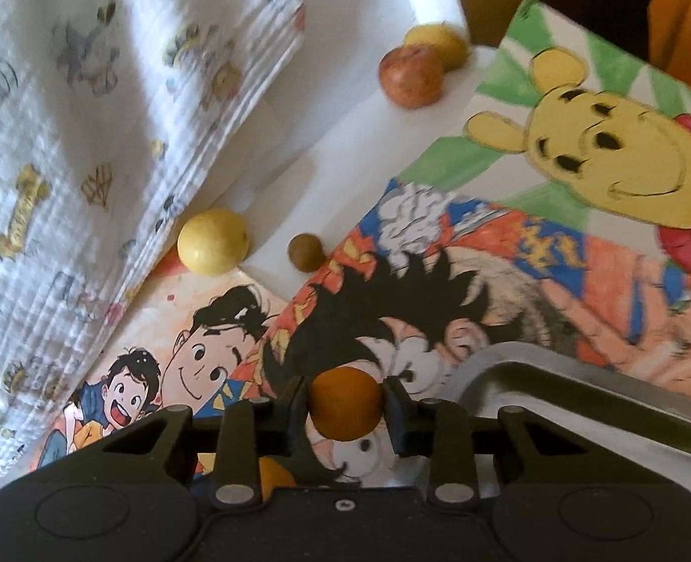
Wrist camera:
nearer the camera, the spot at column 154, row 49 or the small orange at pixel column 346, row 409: the small orange at pixel column 346, row 409
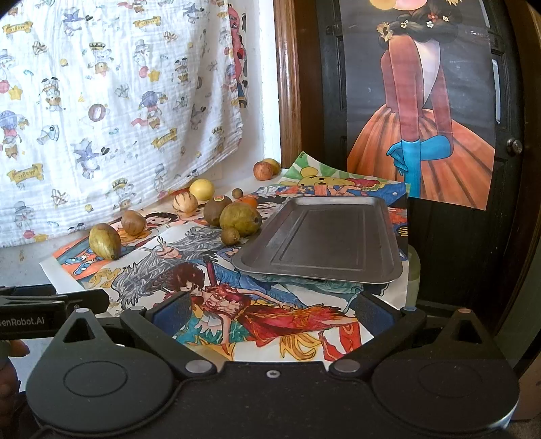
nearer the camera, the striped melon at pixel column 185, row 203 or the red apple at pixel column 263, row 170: the striped melon
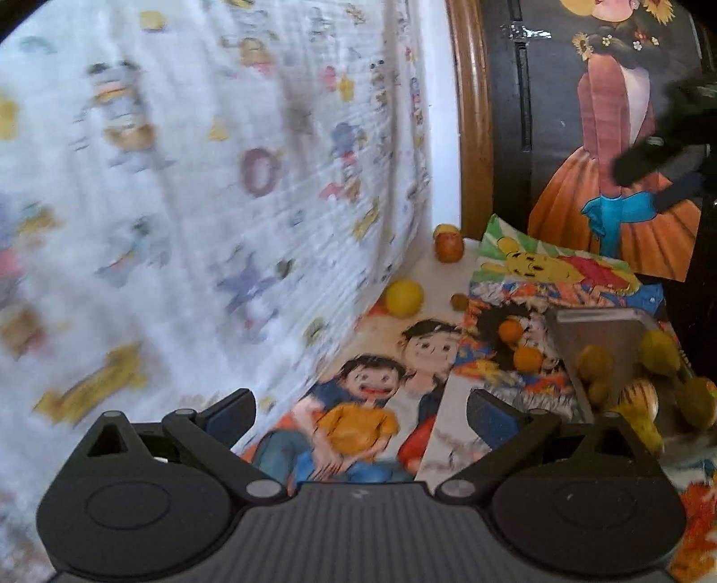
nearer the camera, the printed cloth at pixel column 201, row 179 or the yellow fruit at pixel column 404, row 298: the printed cloth
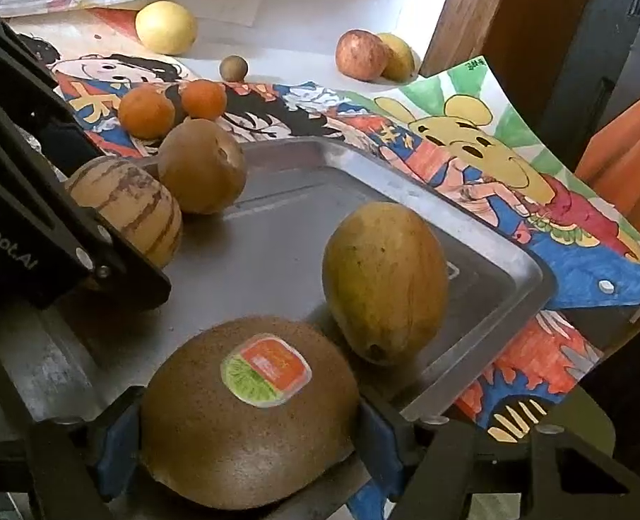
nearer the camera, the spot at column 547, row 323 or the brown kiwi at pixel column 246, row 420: the brown kiwi at pixel column 246, row 420
